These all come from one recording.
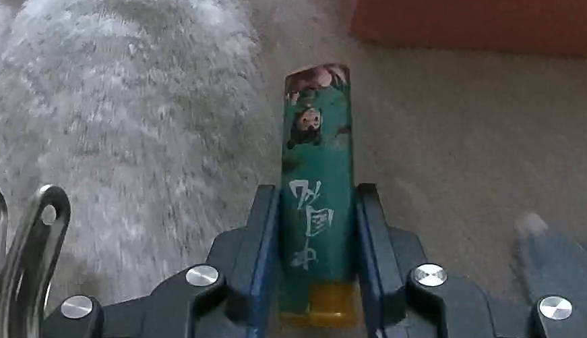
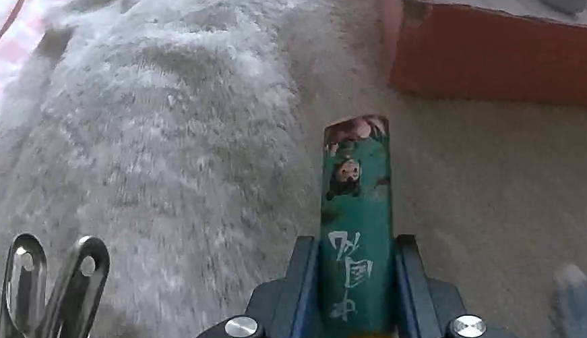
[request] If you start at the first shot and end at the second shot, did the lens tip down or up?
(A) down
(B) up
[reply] (B) up
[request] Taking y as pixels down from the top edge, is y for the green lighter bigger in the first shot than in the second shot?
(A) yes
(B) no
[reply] (B) no
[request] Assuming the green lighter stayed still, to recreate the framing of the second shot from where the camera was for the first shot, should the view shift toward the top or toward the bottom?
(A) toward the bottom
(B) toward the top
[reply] (B) toward the top
